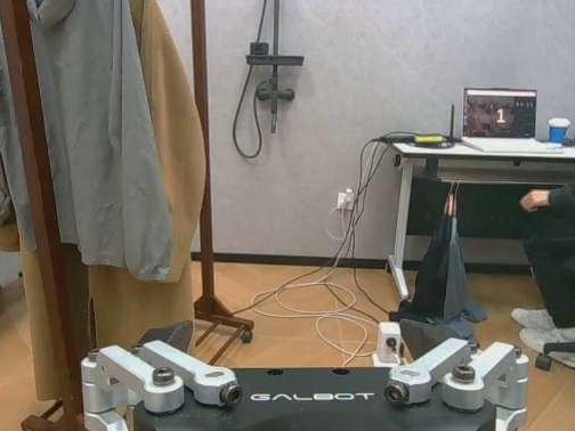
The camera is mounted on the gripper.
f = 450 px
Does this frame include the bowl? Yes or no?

no

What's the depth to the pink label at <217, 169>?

no pink label in this image

Point to any garment, then give the depth in centimeters.

<444, 270>, 176.4 centimetres

